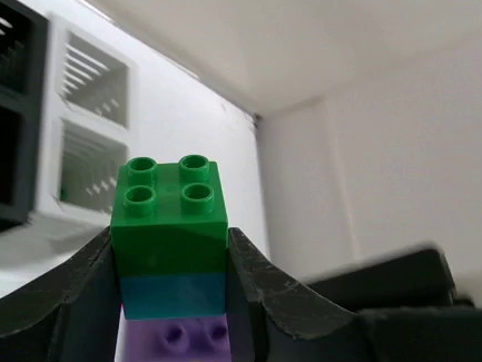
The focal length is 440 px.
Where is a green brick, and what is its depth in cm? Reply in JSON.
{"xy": [169, 218], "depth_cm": 11.6}
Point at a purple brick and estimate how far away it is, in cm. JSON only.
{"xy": [175, 358], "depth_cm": 15.3}
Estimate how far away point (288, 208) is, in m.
0.906
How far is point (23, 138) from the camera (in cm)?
33.3
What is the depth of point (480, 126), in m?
0.716
